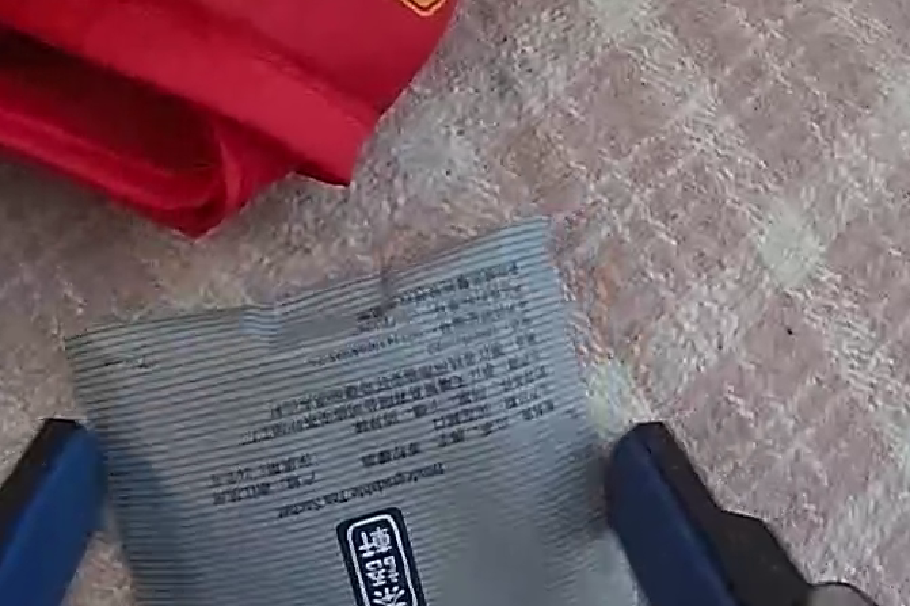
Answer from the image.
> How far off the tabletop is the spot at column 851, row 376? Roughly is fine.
0.00 m.
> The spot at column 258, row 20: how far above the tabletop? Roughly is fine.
0.03 m.
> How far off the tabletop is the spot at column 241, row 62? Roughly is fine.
0.03 m.
